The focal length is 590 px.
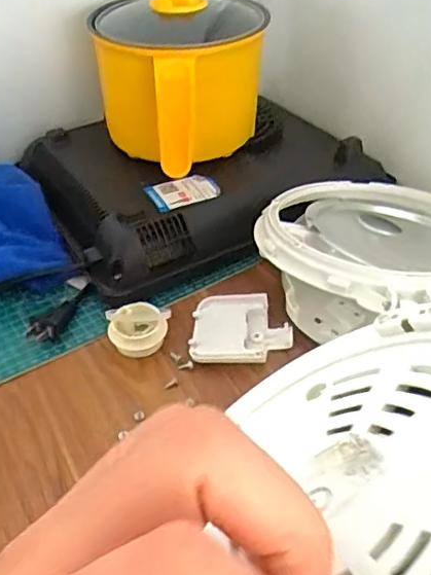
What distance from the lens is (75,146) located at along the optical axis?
2.093 feet

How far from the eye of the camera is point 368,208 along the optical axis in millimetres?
572

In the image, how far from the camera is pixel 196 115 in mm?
531

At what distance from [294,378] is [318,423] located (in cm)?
3.5

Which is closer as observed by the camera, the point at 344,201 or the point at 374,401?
the point at 374,401

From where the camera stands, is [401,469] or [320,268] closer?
[401,469]

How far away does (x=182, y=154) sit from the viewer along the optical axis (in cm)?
53.4

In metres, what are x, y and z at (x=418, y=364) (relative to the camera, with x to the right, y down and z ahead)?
(0.068, 0.026, 0.205)

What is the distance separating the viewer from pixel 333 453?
0.193m

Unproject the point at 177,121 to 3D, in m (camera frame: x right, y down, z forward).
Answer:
(-0.033, -0.146, 0.516)

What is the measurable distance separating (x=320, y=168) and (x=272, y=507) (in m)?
0.548

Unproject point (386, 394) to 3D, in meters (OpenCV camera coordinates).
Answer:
(0.056, 0.035, 0.202)

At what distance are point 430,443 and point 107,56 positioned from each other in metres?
0.471

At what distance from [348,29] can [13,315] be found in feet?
1.525

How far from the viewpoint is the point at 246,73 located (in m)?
0.556

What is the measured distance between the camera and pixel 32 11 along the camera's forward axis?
53.2cm

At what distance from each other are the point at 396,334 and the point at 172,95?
13.79 inches

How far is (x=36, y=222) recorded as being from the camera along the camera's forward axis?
0.549 meters

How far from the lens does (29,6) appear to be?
0.520 metres

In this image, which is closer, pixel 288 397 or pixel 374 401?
pixel 374 401

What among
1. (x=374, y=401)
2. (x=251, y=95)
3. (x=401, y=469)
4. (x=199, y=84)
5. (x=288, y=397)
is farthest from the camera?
(x=251, y=95)

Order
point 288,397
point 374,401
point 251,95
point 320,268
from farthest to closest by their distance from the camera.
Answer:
point 251,95, point 320,268, point 288,397, point 374,401
